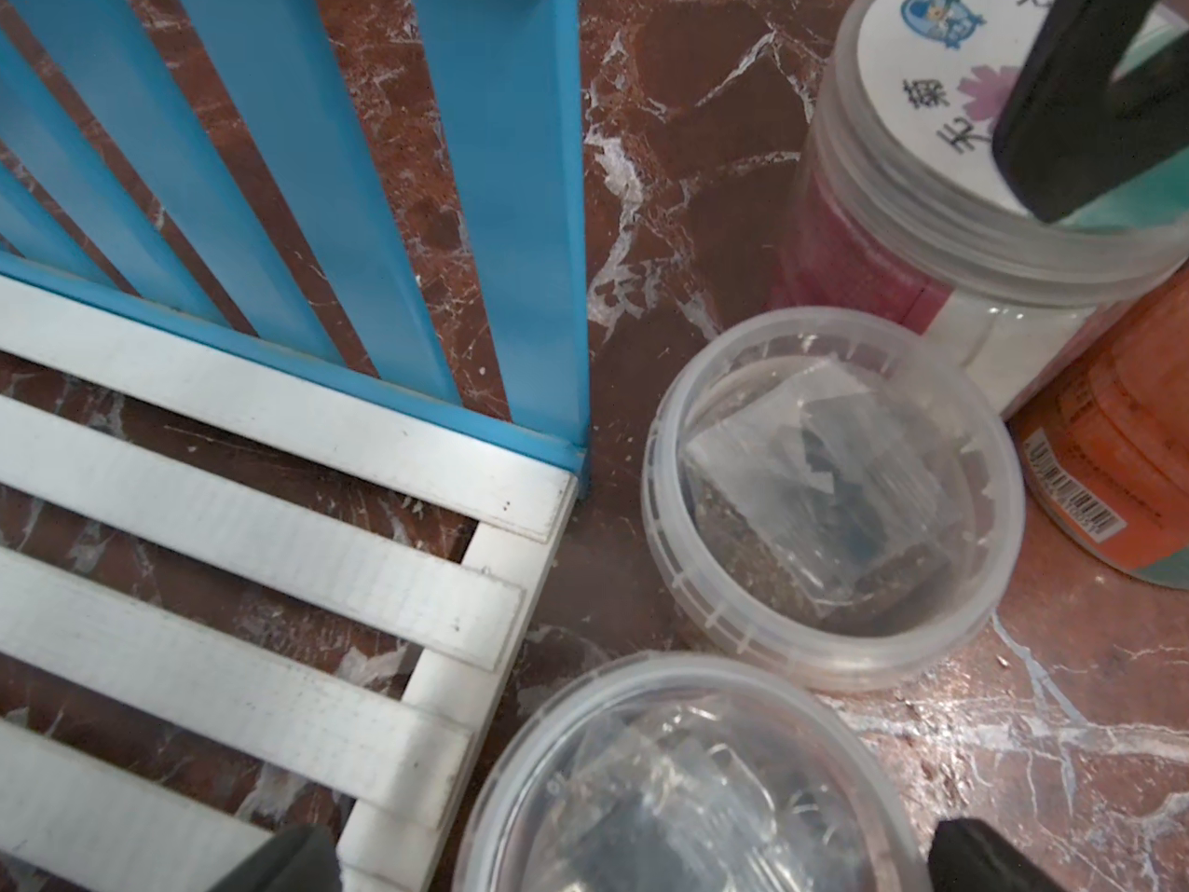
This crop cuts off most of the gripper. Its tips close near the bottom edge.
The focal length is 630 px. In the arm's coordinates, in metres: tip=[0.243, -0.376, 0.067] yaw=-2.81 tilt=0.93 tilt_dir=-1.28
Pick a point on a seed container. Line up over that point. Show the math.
Seed container: pixel (694, 871)
Where the gripper would land: (631, 854)
Offset right in the picture ≈ 0.010 m
Offset up in the picture ≈ -0.002 m
Picture right, in the arm's axes = (cos(yaw), sin(yaw)) = (cos(-2.81), sin(-2.81)) = (-0.946, -0.326)
Picture up, in the arm's axes = (-sin(yaw), cos(yaw)) = (0.326, -0.946)
Move = offset right × picture right + offset up × picture up = 0.010 × (-0.946, -0.326) + (-0.002) × (0.326, -0.946) = (-0.010, -0.001) m
Target = tip + move = (0.243, -0.376) + (-0.010, -0.001) = (0.233, -0.377) m
Distance to move = √((-0.010)² + (-0.001)²) = 0.010 m
Lined up before moving (within 0.02 m)? 0.010 < 0.02, so yes
